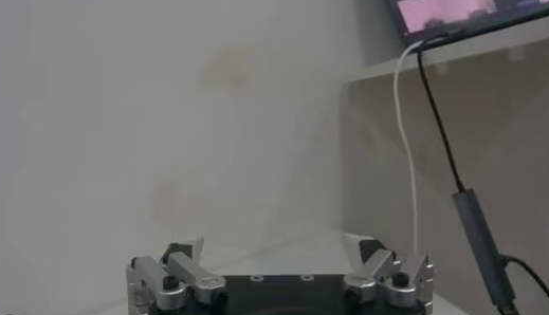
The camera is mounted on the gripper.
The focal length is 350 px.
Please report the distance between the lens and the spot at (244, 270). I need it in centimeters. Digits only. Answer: 55.2
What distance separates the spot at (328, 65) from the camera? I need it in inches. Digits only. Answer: 24.1
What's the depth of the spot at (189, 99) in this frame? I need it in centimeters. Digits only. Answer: 54.9
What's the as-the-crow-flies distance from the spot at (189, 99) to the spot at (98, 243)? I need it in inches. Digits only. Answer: 10.4
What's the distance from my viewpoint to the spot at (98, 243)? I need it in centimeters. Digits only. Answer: 52.7
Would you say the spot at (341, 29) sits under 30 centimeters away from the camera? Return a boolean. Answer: false
